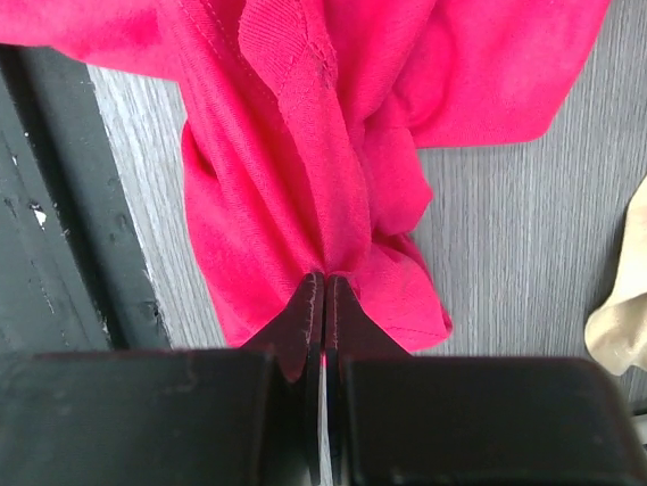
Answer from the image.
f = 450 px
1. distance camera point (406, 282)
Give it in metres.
Roughly 0.202 m.
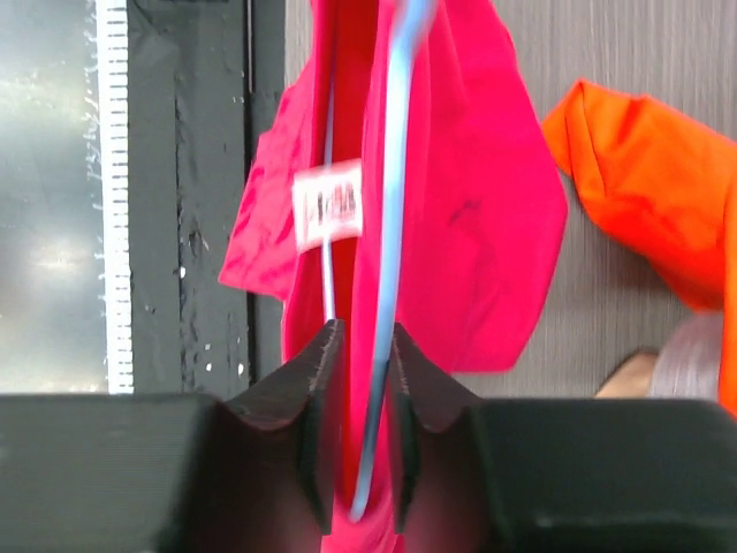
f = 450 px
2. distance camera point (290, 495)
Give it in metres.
Roughly 0.060 m.
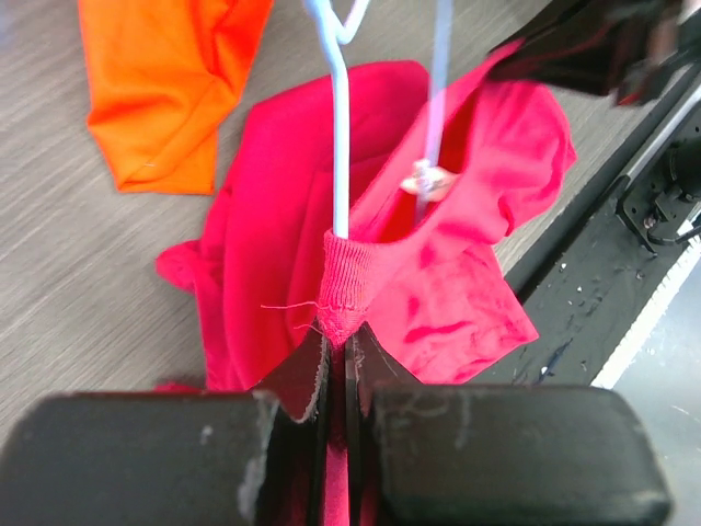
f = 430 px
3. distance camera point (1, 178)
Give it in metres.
Roughly 0.271 m.
